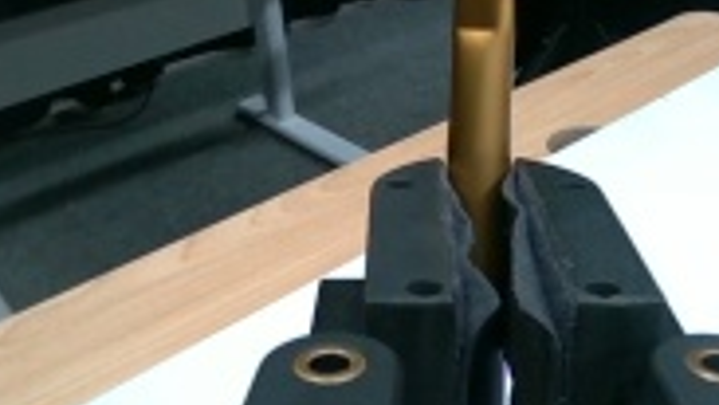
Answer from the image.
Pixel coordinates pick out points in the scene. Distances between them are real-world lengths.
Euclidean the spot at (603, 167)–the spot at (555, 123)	0.093 m.
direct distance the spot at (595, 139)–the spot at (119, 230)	1.377 m.
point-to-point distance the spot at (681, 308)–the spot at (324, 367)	0.290 m.
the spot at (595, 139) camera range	0.465 m.
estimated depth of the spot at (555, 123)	0.524 m.
